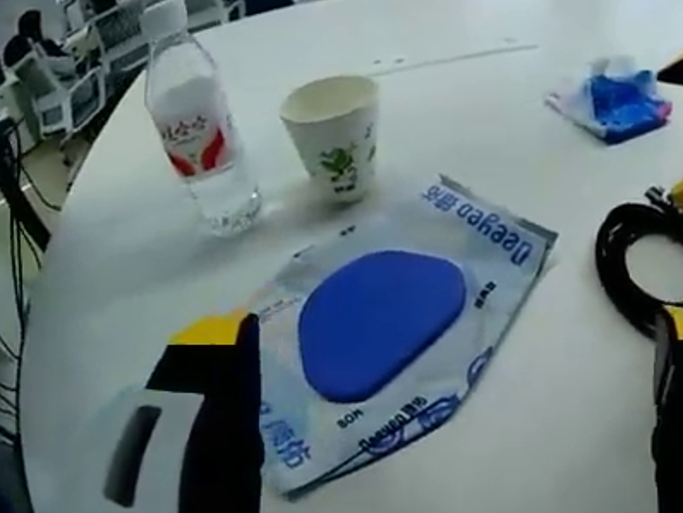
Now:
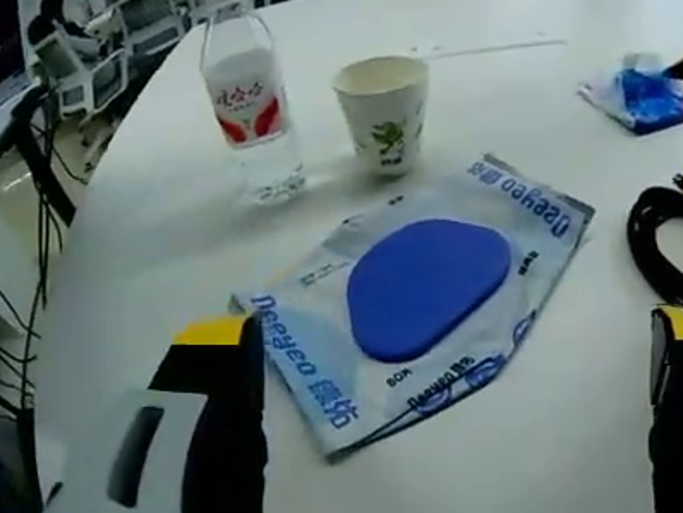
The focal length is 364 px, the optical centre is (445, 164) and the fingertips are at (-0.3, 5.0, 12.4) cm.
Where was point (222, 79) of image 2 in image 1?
[165, 113]
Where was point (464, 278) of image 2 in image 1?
[416, 313]
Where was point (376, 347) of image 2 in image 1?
[328, 387]
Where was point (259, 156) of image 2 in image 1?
[210, 189]
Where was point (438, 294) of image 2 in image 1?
[389, 331]
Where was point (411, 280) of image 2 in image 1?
[361, 317]
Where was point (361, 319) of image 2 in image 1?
[312, 358]
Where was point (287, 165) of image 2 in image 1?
[240, 195]
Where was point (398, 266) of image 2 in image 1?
[350, 302]
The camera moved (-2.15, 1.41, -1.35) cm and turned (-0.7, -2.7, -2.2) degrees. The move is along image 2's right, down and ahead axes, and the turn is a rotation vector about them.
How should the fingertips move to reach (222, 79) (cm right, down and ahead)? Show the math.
Same point in image 1: (165, 113)
Lens distortion: too large to triangulate
Depth ≈ 19.6 cm
Right of the camera ≈ -14.3 cm
Down from the camera ≈ -5.4 cm
Offset = (right, down, depth) − fingertips = (-14.3, -5.4, 19.6) − (-0.3, 5.0, 12.4) = (-14.0, -10.4, 7.2) cm
Between the fingers? no
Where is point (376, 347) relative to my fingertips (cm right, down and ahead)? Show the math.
Same point in image 1: (328, 387)
Lens distortion: too large to triangulate
Depth ≈ 17.2 cm
Right of the camera ≈ -3.7 cm
Down from the camera ≈ 9.6 cm
Offset = (right, down, depth) − fingertips = (-3.7, 9.6, 17.2) − (-0.3, 5.0, 12.4) = (-3.4, 4.6, 4.8) cm
Between the fingers? no
